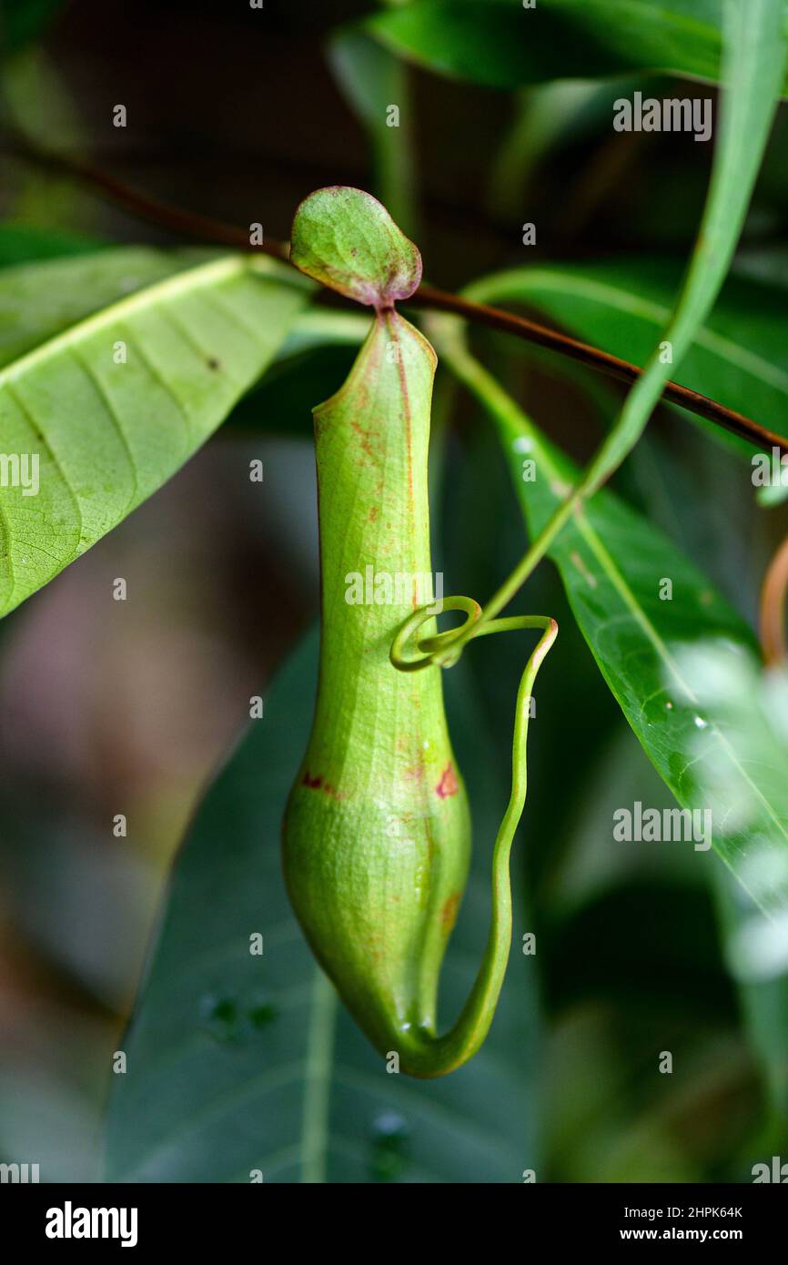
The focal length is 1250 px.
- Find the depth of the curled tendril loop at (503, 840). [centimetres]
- about 16.6 cm
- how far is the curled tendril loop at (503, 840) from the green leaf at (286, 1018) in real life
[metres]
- about 0.107 m
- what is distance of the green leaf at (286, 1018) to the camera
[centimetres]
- about 25.4 cm
